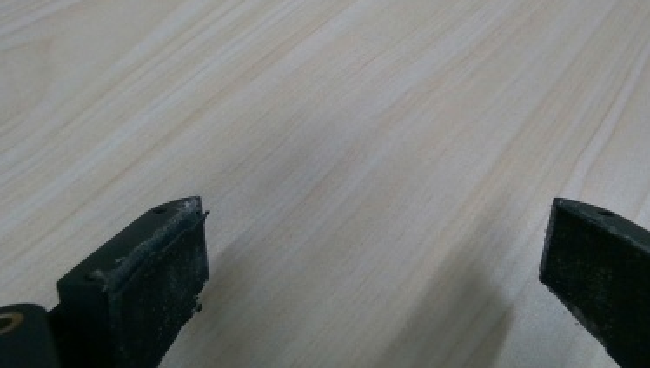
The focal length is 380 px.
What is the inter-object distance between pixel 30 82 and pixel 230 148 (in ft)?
0.25

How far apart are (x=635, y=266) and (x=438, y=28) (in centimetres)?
11.9

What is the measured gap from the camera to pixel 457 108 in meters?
0.14

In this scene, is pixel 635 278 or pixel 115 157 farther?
pixel 115 157

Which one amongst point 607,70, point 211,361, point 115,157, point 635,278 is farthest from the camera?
point 607,70

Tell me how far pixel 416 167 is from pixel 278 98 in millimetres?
55

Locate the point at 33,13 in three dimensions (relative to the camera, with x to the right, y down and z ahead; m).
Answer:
(-0.110, -0.065, 0.148)

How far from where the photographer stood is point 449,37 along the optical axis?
0.15m

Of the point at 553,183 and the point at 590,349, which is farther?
the point at 553,183

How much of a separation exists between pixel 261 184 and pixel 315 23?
0.07 metres

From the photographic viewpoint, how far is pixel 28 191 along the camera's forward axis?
0.12 m

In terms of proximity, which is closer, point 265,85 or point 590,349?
point 590,349

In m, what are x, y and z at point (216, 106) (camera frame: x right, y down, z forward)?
(-0.038, -0.027, 0.134)

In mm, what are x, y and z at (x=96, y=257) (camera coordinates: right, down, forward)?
(-38, 12, 63)

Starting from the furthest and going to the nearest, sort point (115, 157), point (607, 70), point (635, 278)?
point (607, 70), point (115, 157), point (635, 278)

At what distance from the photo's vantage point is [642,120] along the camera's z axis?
138 millimetres

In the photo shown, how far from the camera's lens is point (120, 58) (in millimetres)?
141

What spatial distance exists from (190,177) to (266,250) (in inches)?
1.38

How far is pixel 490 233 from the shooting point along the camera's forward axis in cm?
11.8

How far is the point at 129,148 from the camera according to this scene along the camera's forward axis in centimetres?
12.7

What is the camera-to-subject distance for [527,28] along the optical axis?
15.5cm

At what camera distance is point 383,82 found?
0.463ft
